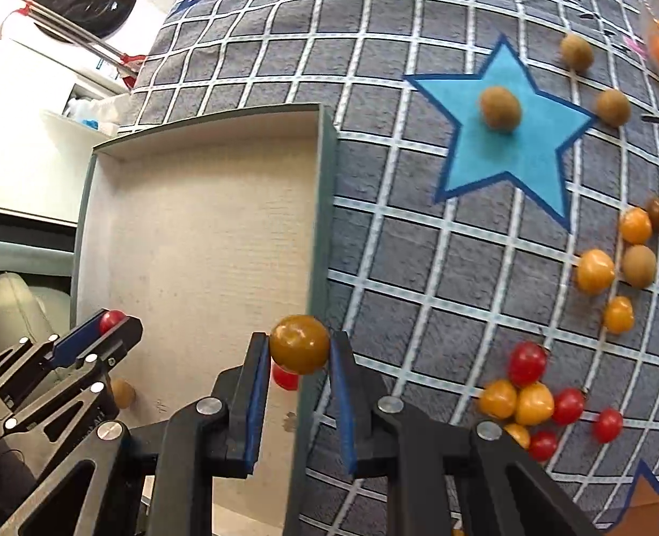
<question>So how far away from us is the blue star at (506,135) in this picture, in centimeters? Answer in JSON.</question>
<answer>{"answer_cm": 16.9}</answer>
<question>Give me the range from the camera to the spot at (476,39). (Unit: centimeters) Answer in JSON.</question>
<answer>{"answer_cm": 17.4}</answer>
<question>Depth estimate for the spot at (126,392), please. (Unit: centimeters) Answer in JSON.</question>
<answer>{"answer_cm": 21.6}</answer>
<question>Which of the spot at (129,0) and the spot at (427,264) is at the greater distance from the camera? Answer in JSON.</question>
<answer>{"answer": "spot at (129,0)"}</answer>
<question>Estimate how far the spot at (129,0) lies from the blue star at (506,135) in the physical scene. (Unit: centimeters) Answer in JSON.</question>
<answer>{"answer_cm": 135.5}</answer>
